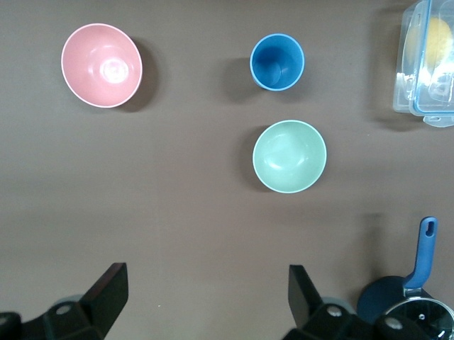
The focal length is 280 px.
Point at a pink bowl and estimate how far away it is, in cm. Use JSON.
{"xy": [101, 61], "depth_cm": 49.3}
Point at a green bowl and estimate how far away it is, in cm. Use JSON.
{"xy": [289, 155], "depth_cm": 55.0}
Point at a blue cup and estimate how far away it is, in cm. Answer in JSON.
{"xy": [277, 61], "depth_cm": 50.4}
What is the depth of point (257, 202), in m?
0.57
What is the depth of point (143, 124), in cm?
53.2
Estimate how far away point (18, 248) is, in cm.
58.1
